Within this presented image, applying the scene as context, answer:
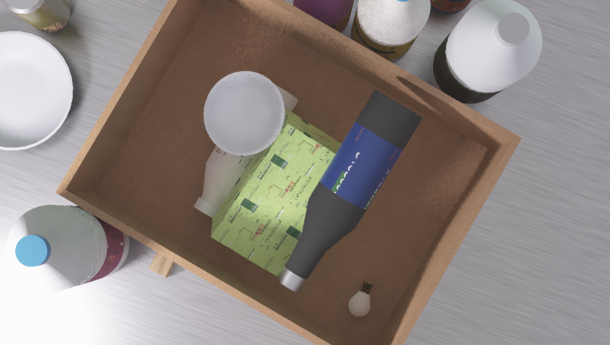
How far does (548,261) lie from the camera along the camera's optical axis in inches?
53.22

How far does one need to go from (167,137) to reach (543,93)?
0.461m

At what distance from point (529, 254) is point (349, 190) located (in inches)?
11.73

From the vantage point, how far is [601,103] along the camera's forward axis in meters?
1.360

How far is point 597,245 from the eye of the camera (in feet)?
4.438

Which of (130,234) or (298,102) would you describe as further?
(298,102)

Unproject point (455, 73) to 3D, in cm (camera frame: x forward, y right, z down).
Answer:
(118.6, 16.0, -10.5)

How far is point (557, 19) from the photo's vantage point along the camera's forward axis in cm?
136.3

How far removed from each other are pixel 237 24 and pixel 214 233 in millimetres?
273

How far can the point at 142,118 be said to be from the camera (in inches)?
53.30

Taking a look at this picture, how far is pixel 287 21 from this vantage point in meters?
1.257

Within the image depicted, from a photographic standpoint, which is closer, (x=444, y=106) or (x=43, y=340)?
(x=444, y=106)

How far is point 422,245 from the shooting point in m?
1.349

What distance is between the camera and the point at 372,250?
4.424 feet

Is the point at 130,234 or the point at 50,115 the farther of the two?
the point at 50,115

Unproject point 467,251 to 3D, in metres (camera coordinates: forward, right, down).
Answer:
(1.352, 0.198, 0.096)

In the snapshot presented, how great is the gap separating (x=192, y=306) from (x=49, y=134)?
0.878 ft
